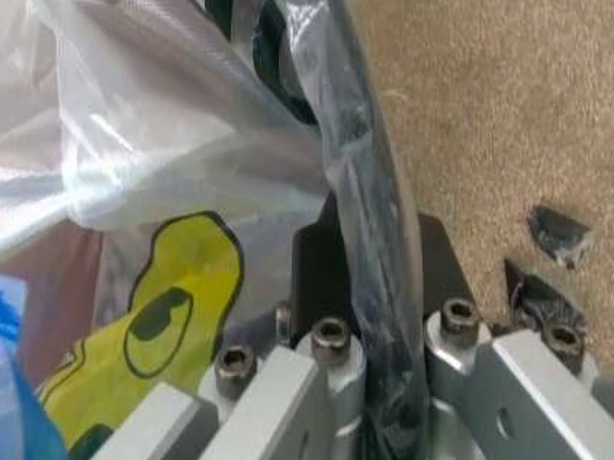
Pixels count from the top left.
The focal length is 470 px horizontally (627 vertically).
Q: How far does the surface at (556,263) lie from the point of view of this shot?
A. 34 cm B. 78 cm C. 52 cm D. 23 cm
A: A. 34 cm
Q: How far does the surface at (536,314) lie from the point of view of this shot?
A. 129 cm B. 66 cm C. 34 cm
A: C. 34 cm
Q: How far does the surface at (463,0) lie from the point of view of this shot?
A. 39 cm B. 62 cm C. 24 cm
A: A. 39 cm
Q: How far does the surface at (179,453) lie from the point of view of this shot?
A. 5 cm B. 3 cm C. 7 cm D. 2 cm
A: C. 7 cm
Q: How far does the surface at (408,322) lie from the point of view of this shot?
A. 4 cm B. 6 cm C. 9 cm D. 3 cm
A: C. 9 cm
Q: How far does the surface at (462,376) lie from the point of view of this shot?
A. 9 cm B. 5 cm
A: A. 9 cm
